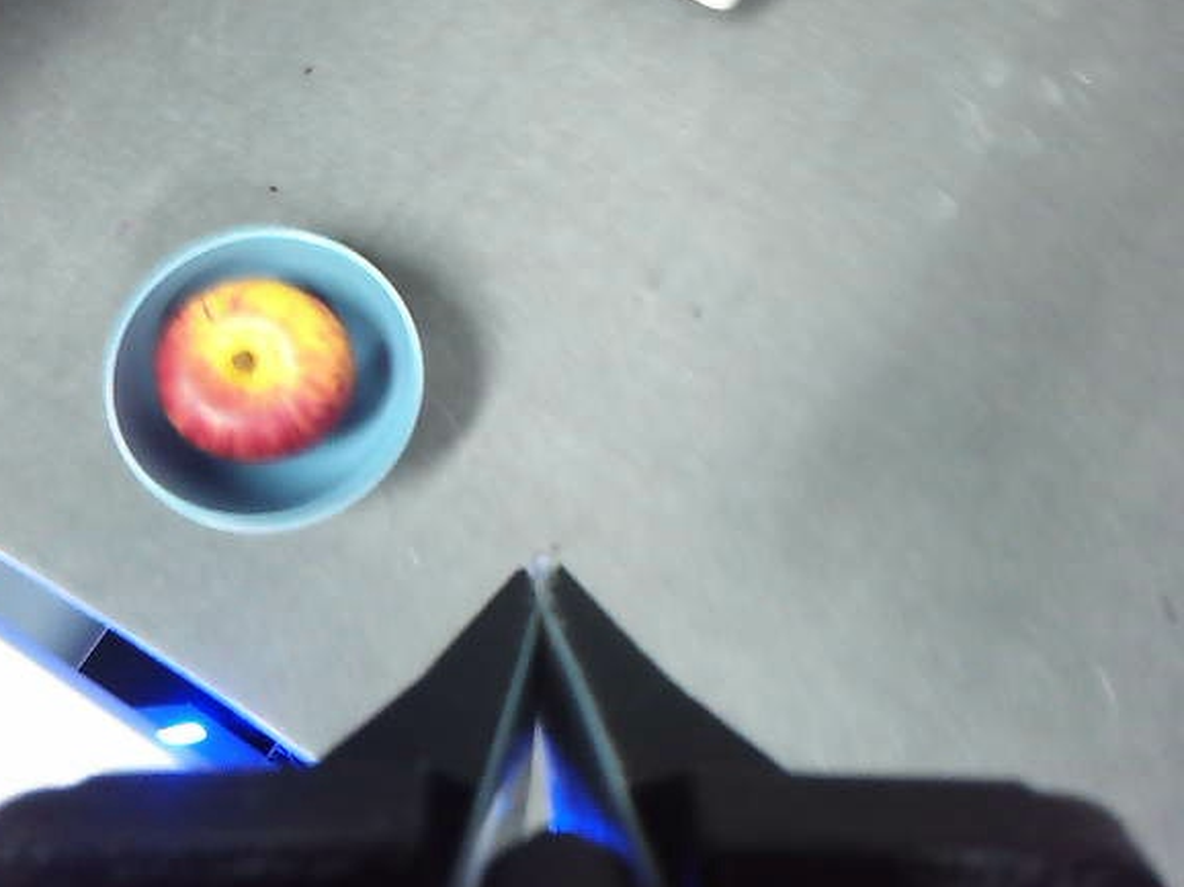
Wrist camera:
which one's actually smaller, the apple or the blue bowl near column 289, row 492?
1: the blue bowl
2: the apple
2
Toward which side of the image, left or right, must the apple move to be horizontally centred?
1: left
2: right
2
what move in the camera's directions, left/right, up/down and forward/back, gets the blue bowl near column 289, row 492 to where the apple near column 252, row 355 is?
1: left by 0.3 centimeters, down by 5.5 centimeters and back by 3.8 centimeters
2: left by 0.3 centimeters, up by 5.5 centimeters and back by 3.8 centimeters
2
